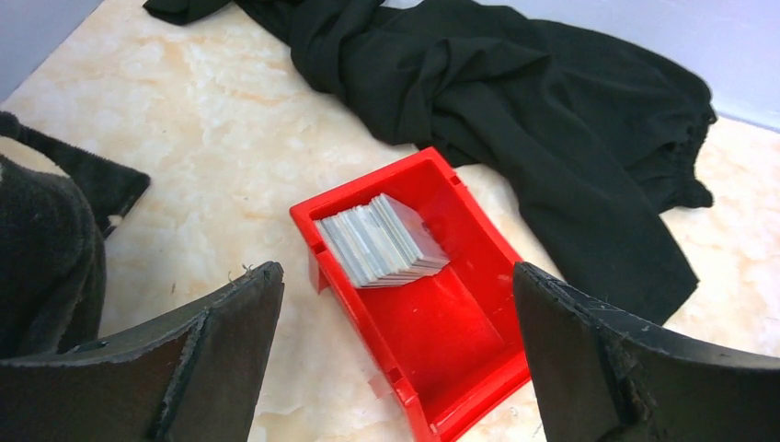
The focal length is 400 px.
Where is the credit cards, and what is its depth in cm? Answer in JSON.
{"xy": [379, 241], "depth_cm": 26.1}
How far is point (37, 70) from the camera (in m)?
0.37
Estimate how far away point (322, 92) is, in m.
0.41
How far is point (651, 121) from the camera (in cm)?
40.7
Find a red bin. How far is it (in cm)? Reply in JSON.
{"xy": [464, 364], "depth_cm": 30.7}
